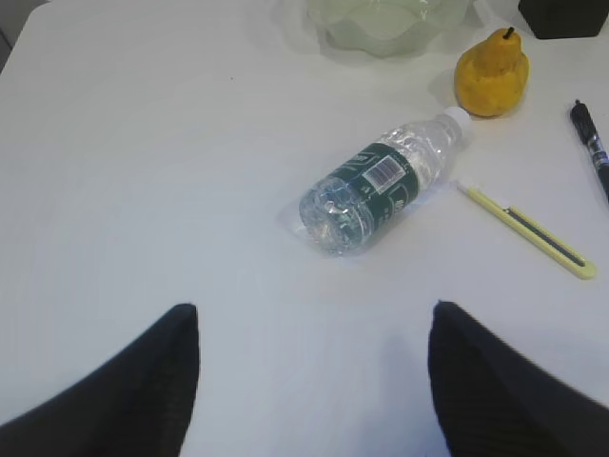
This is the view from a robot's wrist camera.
How far away does the pear near [492, 72] sit from the point where this was shot? Spell it out. -> Seventeen inches.
Does the spot at [138, 427] fall at a range of less than 2 inches from the camera? Reply YES or NO. -> NO.
what is distance of the spot at [172, 69] to the camera
Spell it out. -> Twenty-one inches.
depth of the spot at [364, 232]
Spell it out. -> Fourteen inches.
Looking at this photo, is the spot at [230, 413] or the spot at [293, 138] farther from where the picture was taken? -> The spot at [293, 138].
How far into the scene is the spot at [302, 161], counting from the camera? Spell it out. -> Seventeen inches.
